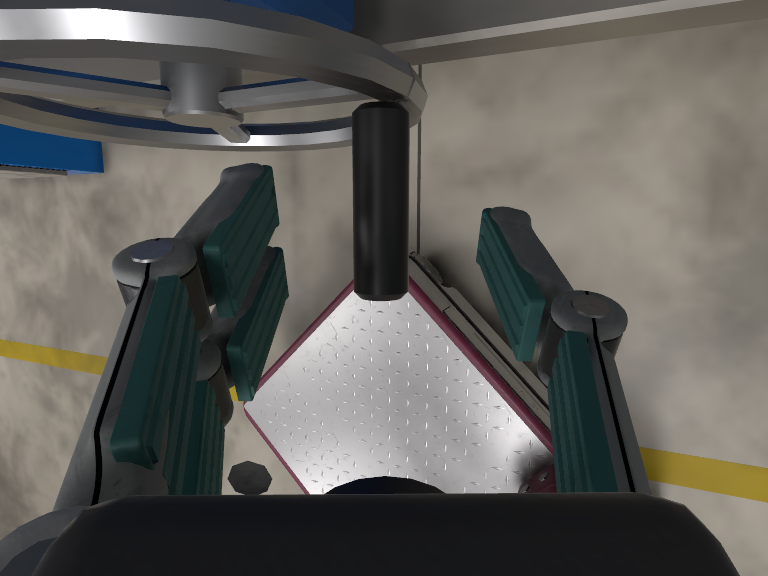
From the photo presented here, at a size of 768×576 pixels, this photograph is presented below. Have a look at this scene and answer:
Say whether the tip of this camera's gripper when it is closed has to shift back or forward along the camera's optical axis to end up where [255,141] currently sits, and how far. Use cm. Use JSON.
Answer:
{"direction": "forward", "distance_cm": 11.1}

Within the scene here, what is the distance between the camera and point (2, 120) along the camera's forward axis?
17.4 centimetres

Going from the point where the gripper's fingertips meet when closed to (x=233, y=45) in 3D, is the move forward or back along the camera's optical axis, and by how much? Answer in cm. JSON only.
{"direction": "back", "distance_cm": 2.9}

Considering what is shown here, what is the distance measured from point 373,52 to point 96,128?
0.490 ft

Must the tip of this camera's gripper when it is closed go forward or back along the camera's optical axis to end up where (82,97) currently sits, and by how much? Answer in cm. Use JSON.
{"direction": "forward", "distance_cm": 1.8}

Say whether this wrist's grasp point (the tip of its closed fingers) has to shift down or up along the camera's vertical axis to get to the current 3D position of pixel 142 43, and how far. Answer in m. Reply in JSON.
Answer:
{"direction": "up", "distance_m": 0.044}

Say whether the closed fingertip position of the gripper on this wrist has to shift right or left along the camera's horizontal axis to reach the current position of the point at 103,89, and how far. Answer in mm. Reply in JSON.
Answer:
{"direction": "left", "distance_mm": 88}

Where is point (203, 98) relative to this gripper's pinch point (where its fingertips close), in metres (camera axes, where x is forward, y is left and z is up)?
(0.030, 0.060, 0.057)

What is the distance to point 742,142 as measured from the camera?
87.1 centimetres

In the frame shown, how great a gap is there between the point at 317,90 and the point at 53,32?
7.1 centimetres

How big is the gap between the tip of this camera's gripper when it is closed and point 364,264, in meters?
0.016

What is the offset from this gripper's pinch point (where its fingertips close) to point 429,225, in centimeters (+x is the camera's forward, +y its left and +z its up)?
(99.7, -10.8, 14.0)

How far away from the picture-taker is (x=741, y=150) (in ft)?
2.866

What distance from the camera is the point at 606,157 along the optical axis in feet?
3.157

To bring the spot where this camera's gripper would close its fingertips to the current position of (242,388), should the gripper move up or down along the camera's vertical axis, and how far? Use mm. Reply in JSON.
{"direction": "down", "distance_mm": 31}

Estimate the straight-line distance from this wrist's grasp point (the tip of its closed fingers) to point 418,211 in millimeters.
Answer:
1021

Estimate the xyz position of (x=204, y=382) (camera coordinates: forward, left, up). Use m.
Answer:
(0.100, 0.037, -0.020)

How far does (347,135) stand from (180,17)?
0.128m

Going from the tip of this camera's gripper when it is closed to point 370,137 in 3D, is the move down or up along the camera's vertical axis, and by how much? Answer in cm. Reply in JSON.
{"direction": "up", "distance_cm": 3.7}

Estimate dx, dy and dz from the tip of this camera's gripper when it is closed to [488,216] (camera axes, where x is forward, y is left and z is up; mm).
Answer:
(4, -31, 13)
